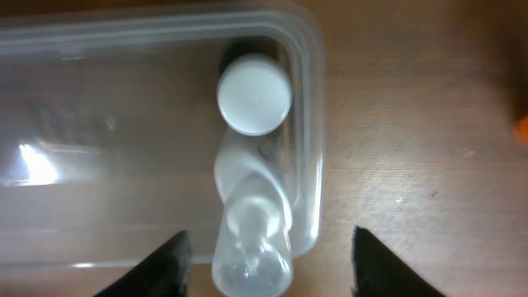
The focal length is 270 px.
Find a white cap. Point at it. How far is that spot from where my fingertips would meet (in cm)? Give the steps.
Where the fingertips would meet: pixel (261, 245), depth ≈ 9.5 cm
White cap: pixel (253, 85), depth ≈ 10.3 cm
Ahead = object depth − fingertip depth = 10.3 − 9.5 = 0.8 cm
Right of the fingertips ≈ -0.3 cm
Down from the fingertips ≈ -5.9 cm
Distance = √(ahead² + right² + down²) = √(0.8² + (-0.3)² + (-5.9)²) = 6.0 cm
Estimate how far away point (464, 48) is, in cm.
20.5
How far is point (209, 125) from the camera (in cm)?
23.1
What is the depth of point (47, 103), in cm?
22.5
